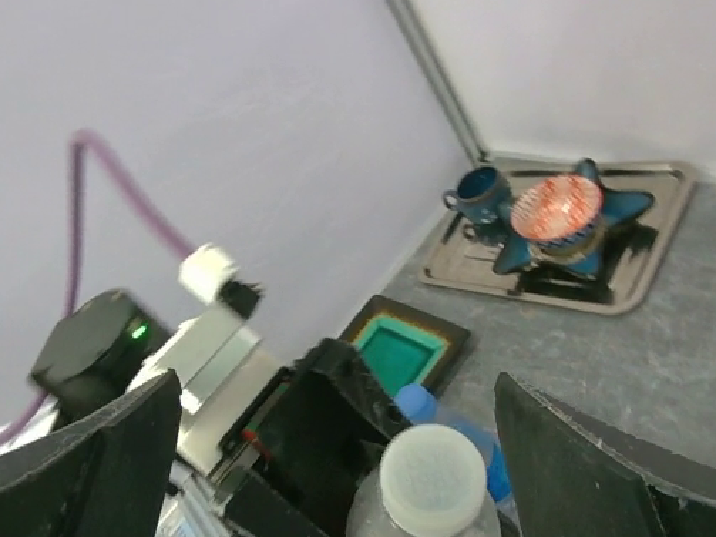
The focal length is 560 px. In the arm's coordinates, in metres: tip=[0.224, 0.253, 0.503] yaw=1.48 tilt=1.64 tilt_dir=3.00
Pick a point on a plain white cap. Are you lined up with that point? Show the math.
Plain white cap: pixel (430, 469)
Where the gripper would land if it went straight down: (416, 458)
Gap right in the image ≈ 0.003 m
Gap up in the image ≈ -0.003 m
Image right, in the arm's axes = (cos(yaw), sin(yaw)) = (cos(1.48), sin(1.48)) = (0.091, 0.996)
Image up, in the arm's axes = (-sin(yaw), cos(yaw)) = (-0.996, 0.091)
Move = gap right × image right + gap up × image up = 0.003 × (0.091, 0.996) + (-0.003) × (-0.996, 0.091) = (0.003, 0.003) m
Goal = tip + move = (0.224, 0.253) + (0.003, 0.003) = (0.227, 0.256) m
Length of the move = √(0.003² + 0.003²) = 0.004 m
Lined up (within 0.02 m)? 0.004 < 0.02, so yes
